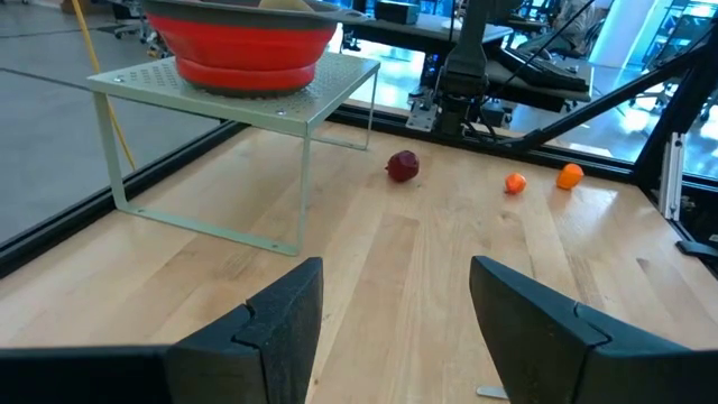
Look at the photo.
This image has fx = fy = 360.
State how much farther from the camera point (x=609, y=52) is than point (x=296, y=304). [feet] Tell me briefly.
14.5 ft behind.

State how much farther from the camera point (x=632, y=246) is than point (x=313, y=45). [feet] Tell me briefly.
0.5 ft behind.

State how much farther from the camera point (x=123, y=107) is than point (x=82, y=132). [feet] Tell me briefly.
1.4 ft behind.

Where along the depth axis is point (x=634, y=135), counting from the camera (feet)? Tell me briefly.
Looks like 10.8 ft.

Estimate the real-world distance between point (x=609, y=52) and point (x=634, y=135). [feet] Tell me briefly.
~6.1 ft

